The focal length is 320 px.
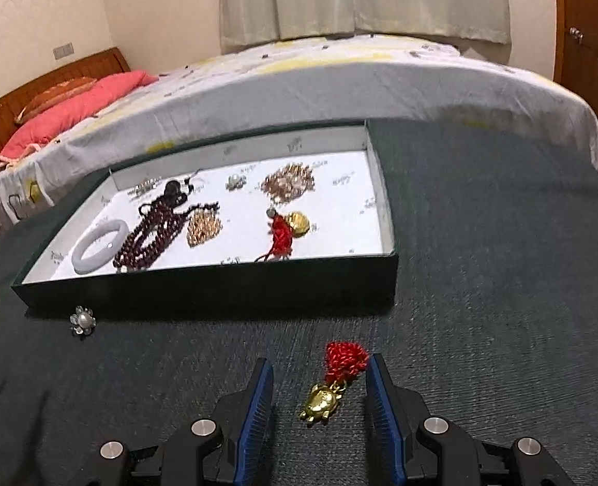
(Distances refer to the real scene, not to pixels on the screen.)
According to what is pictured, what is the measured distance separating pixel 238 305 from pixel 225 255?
5.4 centimetres

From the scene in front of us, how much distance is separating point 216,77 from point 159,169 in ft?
1.608

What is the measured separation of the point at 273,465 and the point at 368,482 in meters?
0.041

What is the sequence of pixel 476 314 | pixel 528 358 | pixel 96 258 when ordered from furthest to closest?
pixel 96 258, pixel 476 314, pixel 528 358

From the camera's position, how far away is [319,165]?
0.308 metres

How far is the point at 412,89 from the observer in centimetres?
43.9

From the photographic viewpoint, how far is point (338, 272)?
15.4 cm

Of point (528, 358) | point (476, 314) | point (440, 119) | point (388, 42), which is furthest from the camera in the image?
point (388, 42)

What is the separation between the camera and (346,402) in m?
0.128

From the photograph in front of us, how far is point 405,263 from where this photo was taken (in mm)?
189

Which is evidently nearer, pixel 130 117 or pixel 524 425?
pixel 524 425

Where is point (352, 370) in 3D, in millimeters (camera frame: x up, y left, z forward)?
(-57, -24, 133)

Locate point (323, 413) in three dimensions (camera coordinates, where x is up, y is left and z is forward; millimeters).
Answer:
(-73, -10, 122)

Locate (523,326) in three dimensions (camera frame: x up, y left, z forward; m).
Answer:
(-0.041, -0.122, 0.136)

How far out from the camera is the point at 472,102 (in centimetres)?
42.0

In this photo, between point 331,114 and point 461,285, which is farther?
point 331,114

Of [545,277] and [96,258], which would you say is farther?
[96,258]

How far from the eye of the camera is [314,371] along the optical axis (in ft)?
0.469

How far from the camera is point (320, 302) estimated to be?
17.1cm

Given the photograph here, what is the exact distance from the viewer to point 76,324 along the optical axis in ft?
0.602

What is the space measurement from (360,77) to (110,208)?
408 mm

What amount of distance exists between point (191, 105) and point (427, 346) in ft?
1.880

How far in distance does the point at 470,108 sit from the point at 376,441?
0.500 metres
